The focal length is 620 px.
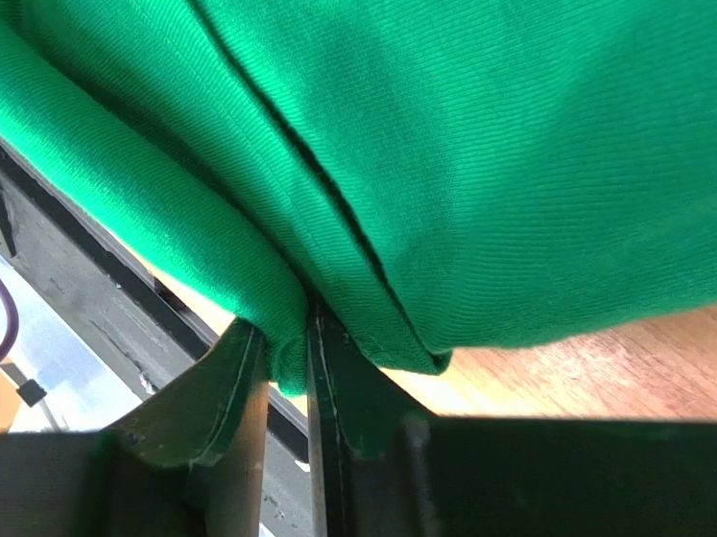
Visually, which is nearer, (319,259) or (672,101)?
(672,101)

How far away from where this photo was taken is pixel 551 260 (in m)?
0.09

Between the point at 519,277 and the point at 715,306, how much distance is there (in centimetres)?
2.6

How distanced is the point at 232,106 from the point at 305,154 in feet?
0.06

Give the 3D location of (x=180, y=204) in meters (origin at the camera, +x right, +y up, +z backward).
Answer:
(-0.036, 0.013, -0.121)

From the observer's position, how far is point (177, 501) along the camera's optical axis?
4.8cm

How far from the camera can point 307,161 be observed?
0.372 ft

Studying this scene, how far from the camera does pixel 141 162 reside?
0.12m

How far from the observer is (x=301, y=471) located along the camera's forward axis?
0.844 feet

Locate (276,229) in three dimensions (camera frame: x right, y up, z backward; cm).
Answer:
(-1.7, 0.8, -12.5)

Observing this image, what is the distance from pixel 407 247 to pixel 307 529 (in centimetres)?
23.4

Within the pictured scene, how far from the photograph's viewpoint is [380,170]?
103 millimetres

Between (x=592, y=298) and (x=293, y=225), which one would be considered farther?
(x=293, y=225)

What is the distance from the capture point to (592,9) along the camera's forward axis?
7.1cm

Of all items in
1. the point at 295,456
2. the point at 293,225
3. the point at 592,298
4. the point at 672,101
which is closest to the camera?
the point at 672,101

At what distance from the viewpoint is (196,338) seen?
10.46 inches

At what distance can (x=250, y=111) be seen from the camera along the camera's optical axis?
11.1 centimetres

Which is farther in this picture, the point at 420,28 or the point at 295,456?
the point at 295,456

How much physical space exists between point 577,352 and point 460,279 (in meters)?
0.03

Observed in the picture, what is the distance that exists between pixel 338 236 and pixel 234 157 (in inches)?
1.06

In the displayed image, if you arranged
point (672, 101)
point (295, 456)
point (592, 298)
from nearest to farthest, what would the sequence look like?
point (672, 101) → point (592, 298) → point (295, 456)

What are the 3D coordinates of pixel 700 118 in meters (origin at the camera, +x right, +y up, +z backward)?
(0.037, 0.017, -0.071)

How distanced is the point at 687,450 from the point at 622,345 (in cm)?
7.6
